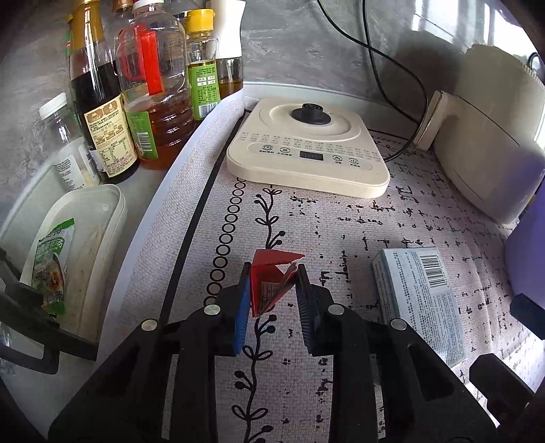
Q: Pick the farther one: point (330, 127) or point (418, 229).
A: Point (330, 127).
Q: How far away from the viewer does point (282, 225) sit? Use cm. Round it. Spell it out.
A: Eighteen centimetres.
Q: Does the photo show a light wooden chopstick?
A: No.
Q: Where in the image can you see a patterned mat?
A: (340, 232)
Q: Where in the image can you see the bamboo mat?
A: No bamboo mat in this image.
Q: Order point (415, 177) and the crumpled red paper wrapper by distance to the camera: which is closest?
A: The crumpled red paper wrapper.
